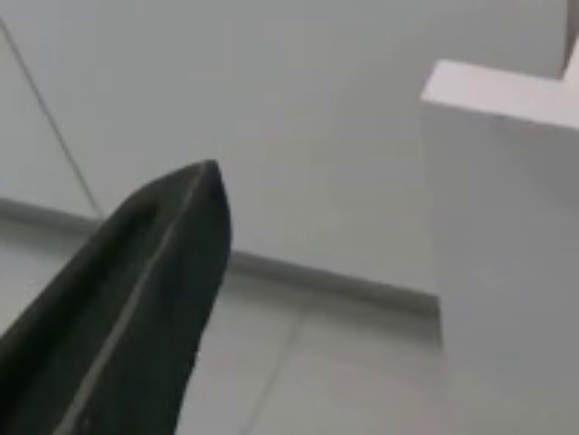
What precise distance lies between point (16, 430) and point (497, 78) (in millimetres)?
193

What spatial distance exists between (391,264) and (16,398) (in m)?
0.596

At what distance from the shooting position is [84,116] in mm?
702

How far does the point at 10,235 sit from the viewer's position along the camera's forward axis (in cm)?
92.3

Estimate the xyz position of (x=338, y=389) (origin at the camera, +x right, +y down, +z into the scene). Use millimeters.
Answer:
(37, 128, 740)

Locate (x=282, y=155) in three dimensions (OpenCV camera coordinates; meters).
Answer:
(-0.003, -0.040, 0.645)

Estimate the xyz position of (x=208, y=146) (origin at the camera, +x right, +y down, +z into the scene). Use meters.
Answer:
(-0.051, -0.047, 0.668)

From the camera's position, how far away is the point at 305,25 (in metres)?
0.556

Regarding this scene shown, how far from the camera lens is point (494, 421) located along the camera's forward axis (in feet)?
1.223

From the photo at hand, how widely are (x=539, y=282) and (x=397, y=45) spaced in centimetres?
26.7

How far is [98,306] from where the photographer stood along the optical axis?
105 mm

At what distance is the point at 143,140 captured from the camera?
69.5 cm

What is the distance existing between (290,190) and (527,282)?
0.376 metres

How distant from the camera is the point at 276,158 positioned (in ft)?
2.132

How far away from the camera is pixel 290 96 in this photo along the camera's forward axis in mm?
602

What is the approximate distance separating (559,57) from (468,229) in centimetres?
24.1

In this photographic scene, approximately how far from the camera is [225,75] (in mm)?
613
